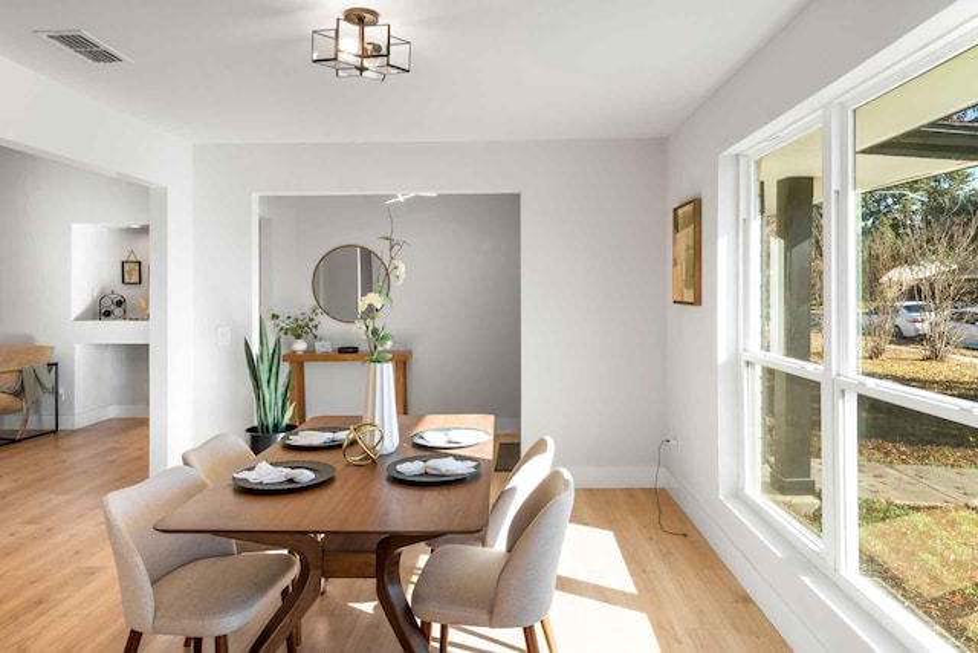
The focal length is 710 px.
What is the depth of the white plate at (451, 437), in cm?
289.5
